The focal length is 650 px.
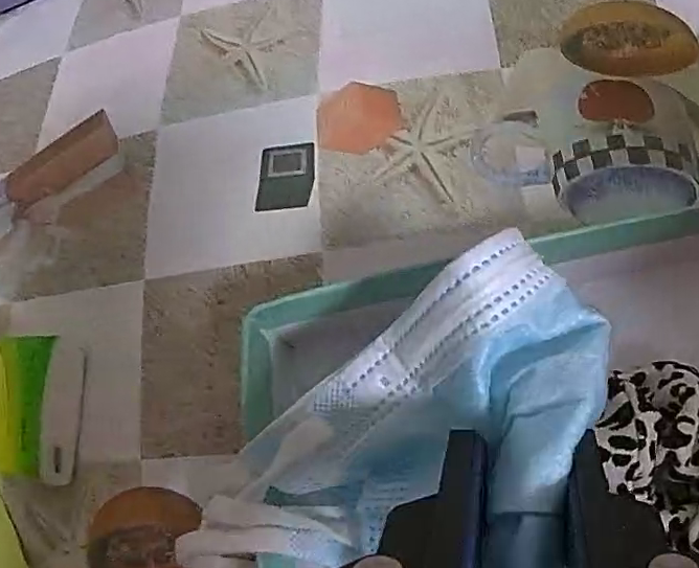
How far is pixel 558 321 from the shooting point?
0.119 metres

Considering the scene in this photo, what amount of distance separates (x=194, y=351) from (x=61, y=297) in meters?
0.066

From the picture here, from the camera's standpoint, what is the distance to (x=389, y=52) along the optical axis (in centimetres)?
23.2

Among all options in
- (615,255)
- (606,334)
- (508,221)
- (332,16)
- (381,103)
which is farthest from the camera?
(332,16)

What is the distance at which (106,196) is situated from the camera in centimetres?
24.0

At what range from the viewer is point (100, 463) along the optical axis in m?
0.202

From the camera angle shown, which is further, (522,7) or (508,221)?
(522,7)

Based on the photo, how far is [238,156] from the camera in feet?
0.756

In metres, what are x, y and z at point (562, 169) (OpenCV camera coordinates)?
(0.069, -0.038, 0.199)

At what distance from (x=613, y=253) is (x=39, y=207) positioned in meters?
0.222

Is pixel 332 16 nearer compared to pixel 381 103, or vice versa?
pixel 381 103

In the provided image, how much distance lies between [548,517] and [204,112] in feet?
0.653

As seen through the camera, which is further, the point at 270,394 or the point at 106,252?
the point at 106,252

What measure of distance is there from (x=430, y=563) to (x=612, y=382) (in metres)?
0.094

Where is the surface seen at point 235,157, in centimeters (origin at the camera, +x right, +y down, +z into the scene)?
(-4.3, -4.5, 23.1)

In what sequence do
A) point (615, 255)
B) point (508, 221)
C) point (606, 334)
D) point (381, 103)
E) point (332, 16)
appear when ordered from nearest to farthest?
point (606, 334) → point (615, 255) → point (508, 221) → point (381, 103) → point (332, 16)

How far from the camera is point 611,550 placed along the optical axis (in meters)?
0.075

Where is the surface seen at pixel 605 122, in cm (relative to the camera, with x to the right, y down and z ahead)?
(8.5, -5.6, 20.1)

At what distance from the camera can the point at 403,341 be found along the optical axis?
0.125 m

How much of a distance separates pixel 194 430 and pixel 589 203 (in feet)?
0.478

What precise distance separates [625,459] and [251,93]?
0.185 m

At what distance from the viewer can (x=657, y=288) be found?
0.173 m

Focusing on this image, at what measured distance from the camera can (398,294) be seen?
17.4cm
